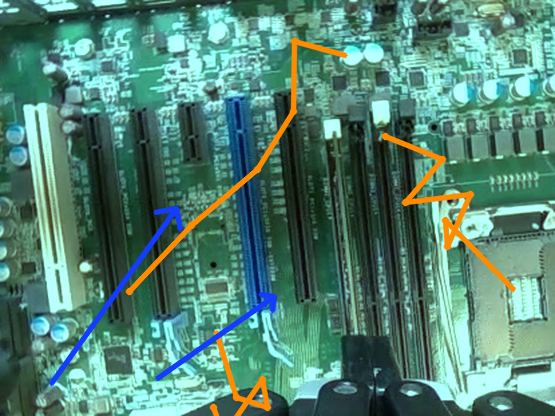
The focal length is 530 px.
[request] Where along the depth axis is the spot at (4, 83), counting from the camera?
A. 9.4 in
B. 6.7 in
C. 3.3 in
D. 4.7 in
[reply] A.
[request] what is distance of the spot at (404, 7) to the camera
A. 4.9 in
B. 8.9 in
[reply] B.
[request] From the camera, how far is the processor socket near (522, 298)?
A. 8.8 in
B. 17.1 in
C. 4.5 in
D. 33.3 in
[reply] A.
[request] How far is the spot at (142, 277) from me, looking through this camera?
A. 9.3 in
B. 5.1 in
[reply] A.
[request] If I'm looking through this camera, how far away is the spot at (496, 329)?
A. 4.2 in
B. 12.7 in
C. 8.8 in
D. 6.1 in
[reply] C.
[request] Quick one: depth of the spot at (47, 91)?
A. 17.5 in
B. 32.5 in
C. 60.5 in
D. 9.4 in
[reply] D.
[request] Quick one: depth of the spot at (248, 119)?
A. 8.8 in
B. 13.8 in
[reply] A.
